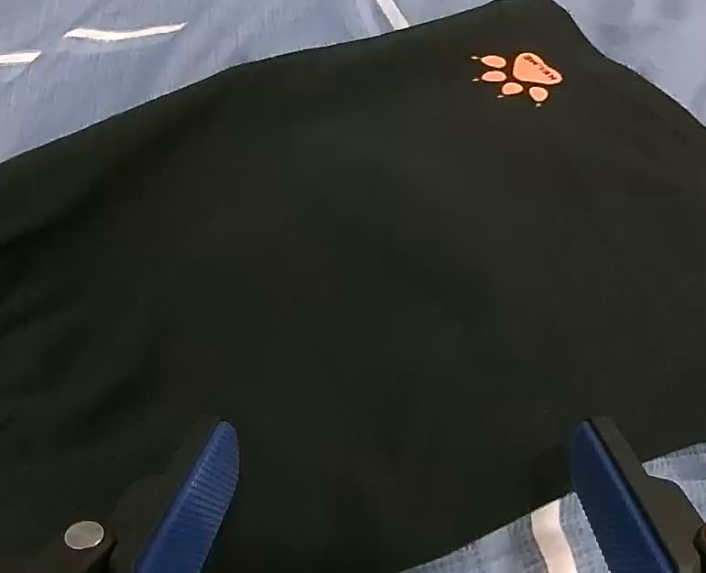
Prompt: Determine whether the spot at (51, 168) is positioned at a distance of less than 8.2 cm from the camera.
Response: nope

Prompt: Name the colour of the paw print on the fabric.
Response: The paw print is orange.

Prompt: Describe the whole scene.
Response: A large piece of dark fabric with an orange paw print near one corner is spread over a light blue cloth with white stripes. Two gripper fingers with blue ribbed pads reach in from the bottom of the view.

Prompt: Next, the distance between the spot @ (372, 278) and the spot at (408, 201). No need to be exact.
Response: 3 cm

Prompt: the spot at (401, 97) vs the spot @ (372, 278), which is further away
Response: the spot at (401, 97)

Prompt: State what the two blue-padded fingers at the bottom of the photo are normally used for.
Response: They are normally used for gripping and holding objects.

